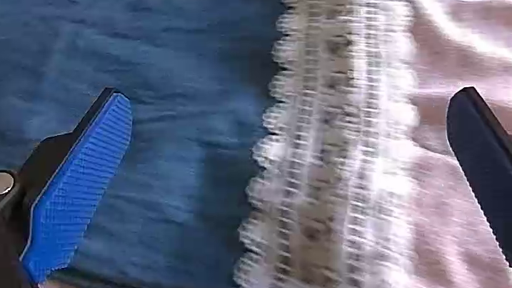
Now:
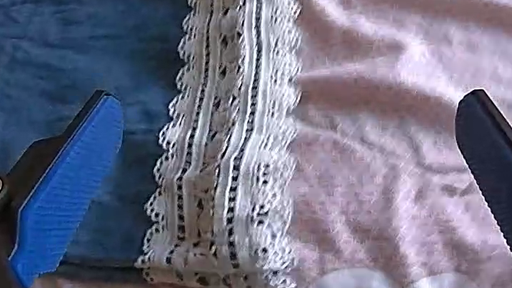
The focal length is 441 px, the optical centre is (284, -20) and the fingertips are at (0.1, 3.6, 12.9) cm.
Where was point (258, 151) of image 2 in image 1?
[382, 177]
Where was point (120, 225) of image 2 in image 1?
[203, 250]
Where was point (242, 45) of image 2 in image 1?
[353, 55]
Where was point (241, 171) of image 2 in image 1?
[363, 200]
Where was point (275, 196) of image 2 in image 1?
[399, 228]
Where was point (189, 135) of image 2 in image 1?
[291, 153]
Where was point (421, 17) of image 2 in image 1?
out of view
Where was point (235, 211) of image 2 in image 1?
[359, 246]
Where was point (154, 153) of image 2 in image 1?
[248, 171]
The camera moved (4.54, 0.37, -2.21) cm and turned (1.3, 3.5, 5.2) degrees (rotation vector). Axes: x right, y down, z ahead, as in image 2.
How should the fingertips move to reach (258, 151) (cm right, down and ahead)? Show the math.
In image 1: (382, 177)
Lens distortion: too large to triangulate
Depth by eye ≈ 17.8 cm
Right of the camera ≈ -1.1 cm
Down from the camera ≈ 7.3 cm
From the fingertips = (right, down, depth) − fingertips = (-1.1, 7.3, 17.8) − (0.1, 3.6, 12.9) = (-1.2, 3.7, 4.9) cm
Is that point where the fingertips would close? no
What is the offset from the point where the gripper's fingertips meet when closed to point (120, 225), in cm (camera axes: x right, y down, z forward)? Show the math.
In image 1: (203, 250)
Lens distortion: too large to triangulate
Depth by eye ≈ 17.4 cm
Right of the camera ≈ -7.8 cm
Down from the camera ≈ 11.6 cm
From the fingertips = (right, down, depth) − fingertips = (-7.8, 11.6, 17.4) − (0.1, 3.6, 12.9) = (-7.9, 8.0, 4.5) cm
Is that point where the fingertips would close? no
